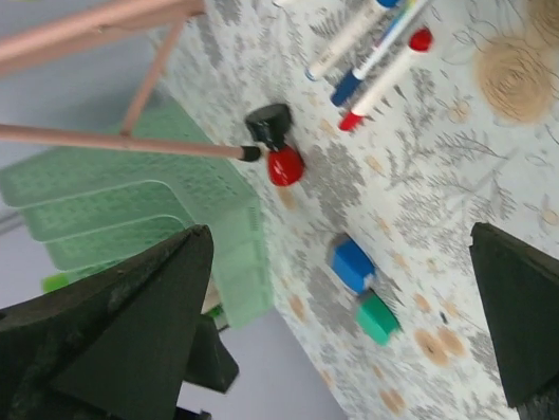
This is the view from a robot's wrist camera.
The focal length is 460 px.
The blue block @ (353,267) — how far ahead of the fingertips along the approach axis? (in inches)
5.2in.
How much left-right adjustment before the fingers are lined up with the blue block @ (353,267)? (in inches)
Right by 0.4in.
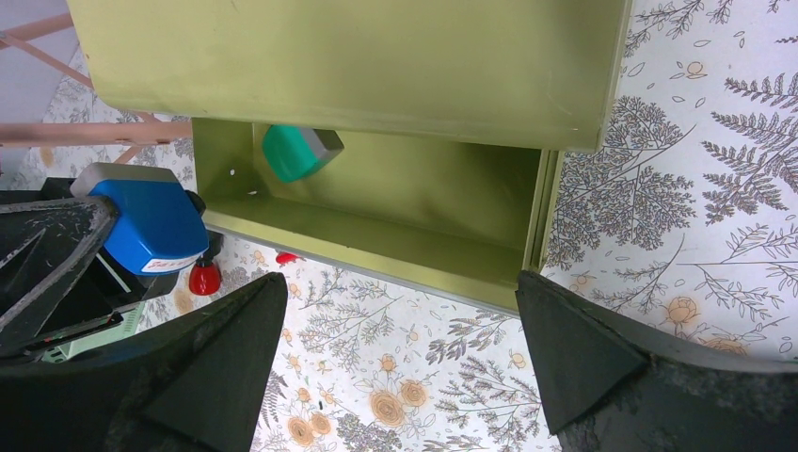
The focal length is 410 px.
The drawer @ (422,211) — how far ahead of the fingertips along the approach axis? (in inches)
4.0in.
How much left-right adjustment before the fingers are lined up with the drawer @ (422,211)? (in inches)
Right by 0.6in.
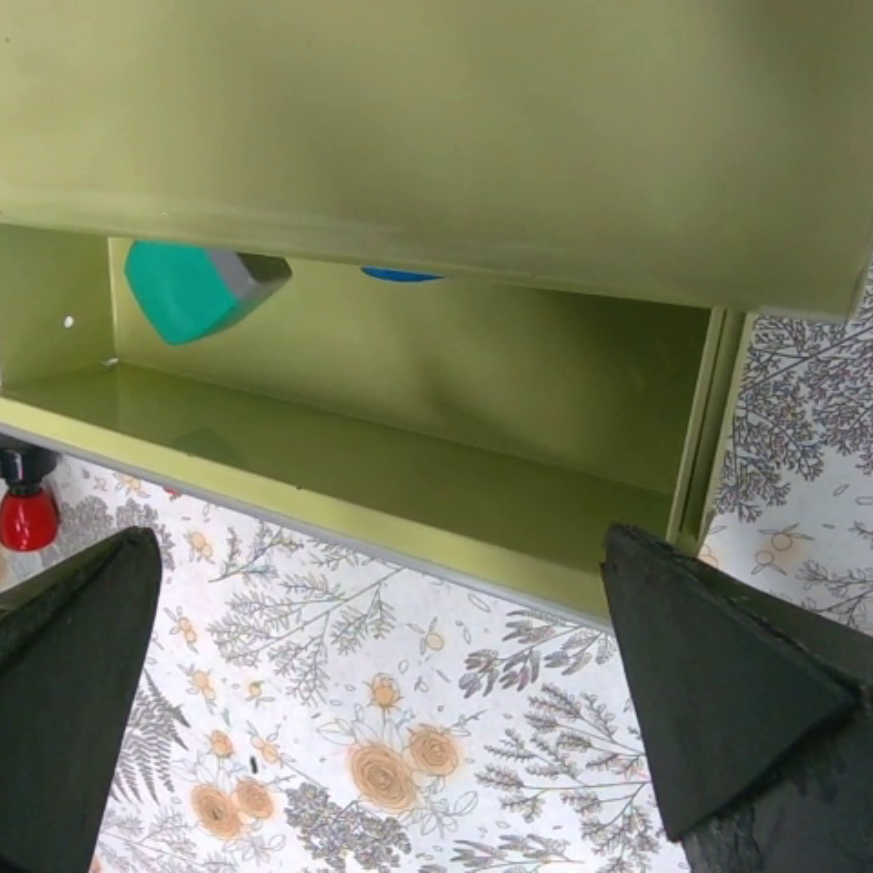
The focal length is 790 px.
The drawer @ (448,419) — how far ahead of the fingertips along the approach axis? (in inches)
3.5in.
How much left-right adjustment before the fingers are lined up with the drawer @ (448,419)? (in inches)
Right by 0.8in.
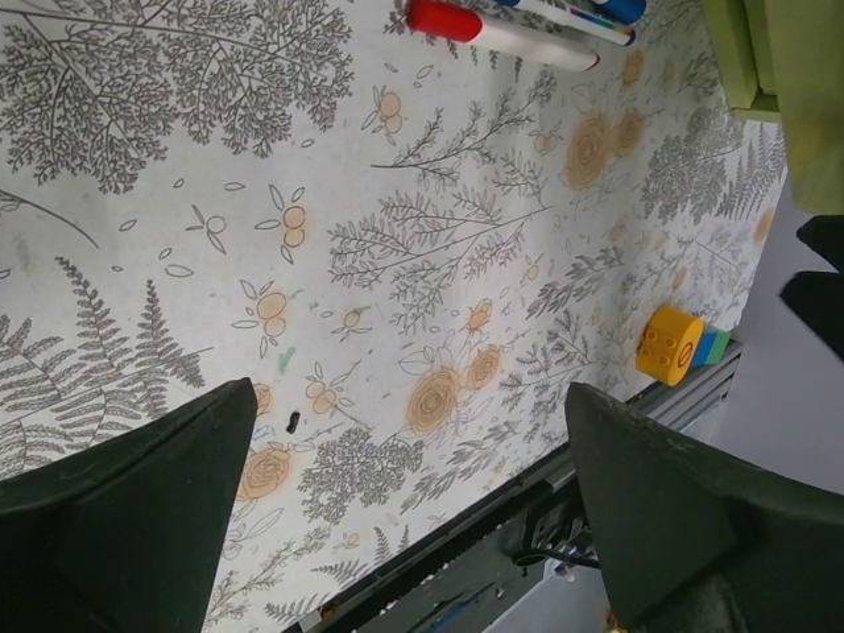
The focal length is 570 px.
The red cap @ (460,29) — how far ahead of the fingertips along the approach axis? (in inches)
6.2in.
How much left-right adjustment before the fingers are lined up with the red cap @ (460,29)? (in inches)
Right by 0.8in.
